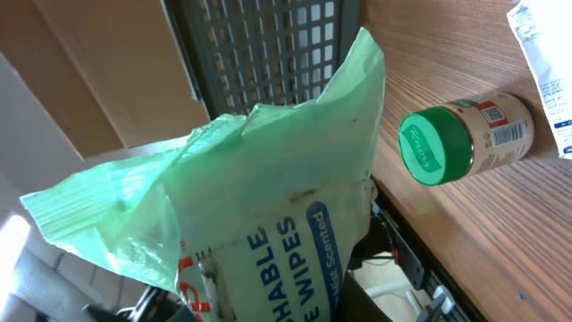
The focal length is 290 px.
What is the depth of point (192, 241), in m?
0.060
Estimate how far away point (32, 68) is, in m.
0.757
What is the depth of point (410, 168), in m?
0.260
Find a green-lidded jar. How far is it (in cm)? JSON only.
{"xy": [467, 135], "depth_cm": 21.8}
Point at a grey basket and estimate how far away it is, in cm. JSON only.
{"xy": [264, 47], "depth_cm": 43.6}
